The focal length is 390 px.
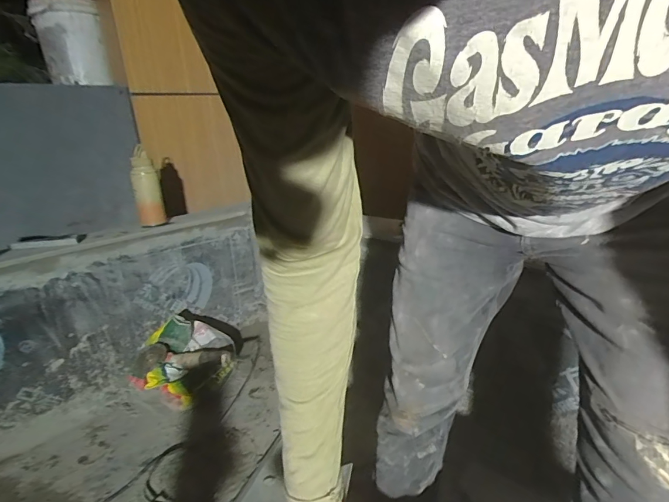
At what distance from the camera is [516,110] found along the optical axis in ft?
0.553

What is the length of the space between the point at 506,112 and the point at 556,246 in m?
0.329

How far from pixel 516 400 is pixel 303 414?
2.764 feet

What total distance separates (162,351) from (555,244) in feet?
4.227

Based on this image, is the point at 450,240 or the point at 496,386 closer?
the point at 450,240

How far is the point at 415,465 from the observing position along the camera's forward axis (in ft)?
2.030

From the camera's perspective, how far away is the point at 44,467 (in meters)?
1.153

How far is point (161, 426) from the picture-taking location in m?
1.277

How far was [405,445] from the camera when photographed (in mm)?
614

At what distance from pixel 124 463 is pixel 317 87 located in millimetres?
1305

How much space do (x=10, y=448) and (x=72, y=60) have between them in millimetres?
1485

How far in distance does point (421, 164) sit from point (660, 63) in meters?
0.388

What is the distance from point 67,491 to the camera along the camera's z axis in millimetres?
1067

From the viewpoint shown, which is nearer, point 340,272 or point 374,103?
point 374,103

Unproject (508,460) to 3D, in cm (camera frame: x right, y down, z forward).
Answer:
(43.1, 51.9, 96.9)

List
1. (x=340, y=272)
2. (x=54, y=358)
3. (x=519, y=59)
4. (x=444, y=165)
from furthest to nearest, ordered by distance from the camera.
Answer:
(x=54, y=358) > (x=444, y=165) > (x=340, y=272) > (x=519, y=59)

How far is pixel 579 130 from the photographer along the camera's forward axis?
0.172m

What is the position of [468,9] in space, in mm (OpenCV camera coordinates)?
(50, -91, 146)

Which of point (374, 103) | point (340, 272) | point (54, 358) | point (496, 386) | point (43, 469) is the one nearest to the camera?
point (374, 103)

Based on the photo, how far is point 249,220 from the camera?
1.625m

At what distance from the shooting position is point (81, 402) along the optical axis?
1.351 meters

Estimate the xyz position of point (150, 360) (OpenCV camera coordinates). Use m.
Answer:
(-0.619, 0.370, 1.312)

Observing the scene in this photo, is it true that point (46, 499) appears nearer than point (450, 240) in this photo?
No
